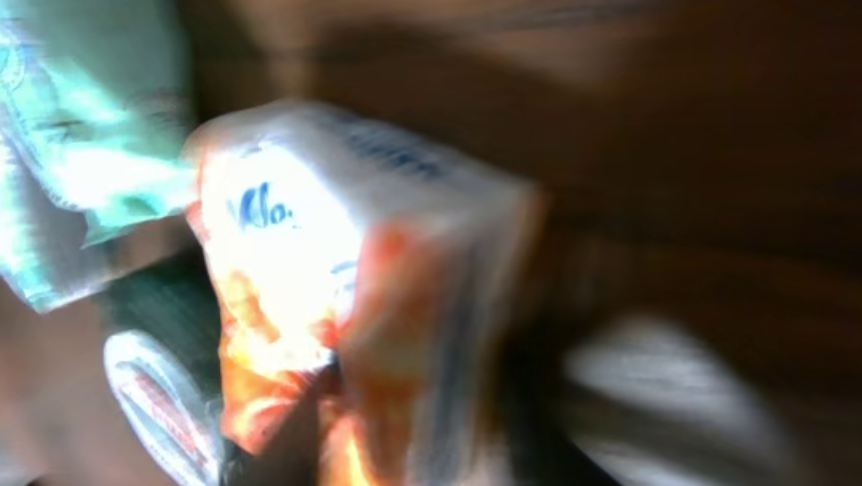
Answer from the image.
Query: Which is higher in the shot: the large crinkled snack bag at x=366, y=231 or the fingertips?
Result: the large crinkled snack bag at x=366, y=231
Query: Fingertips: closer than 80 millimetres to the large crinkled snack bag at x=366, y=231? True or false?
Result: true
